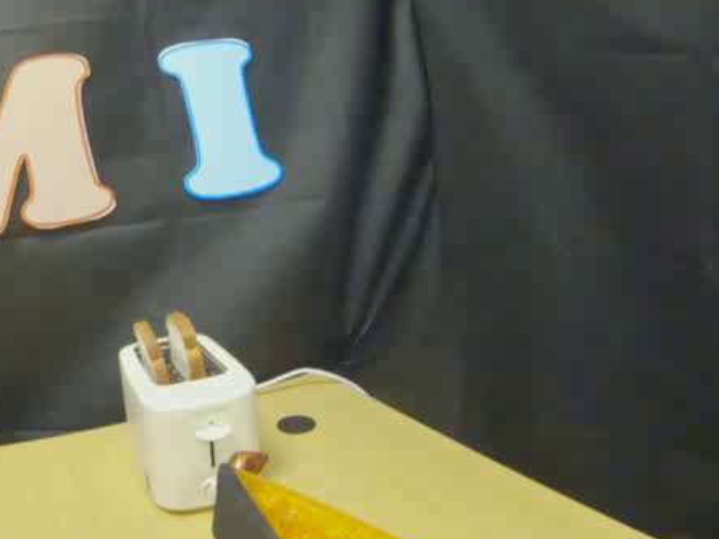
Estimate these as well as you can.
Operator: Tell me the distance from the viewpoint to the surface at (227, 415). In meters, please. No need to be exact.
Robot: Roughly 0.36 m.
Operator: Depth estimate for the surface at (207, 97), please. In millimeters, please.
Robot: Roughly 571 mm.
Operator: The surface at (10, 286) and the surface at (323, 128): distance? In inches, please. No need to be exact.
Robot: Roughly 18 in.
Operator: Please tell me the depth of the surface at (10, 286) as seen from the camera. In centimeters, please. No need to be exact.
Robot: Roughly 47 cm.
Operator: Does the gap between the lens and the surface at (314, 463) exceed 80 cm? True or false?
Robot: False.
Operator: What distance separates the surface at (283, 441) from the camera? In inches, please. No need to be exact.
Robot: Roughly 19 in.
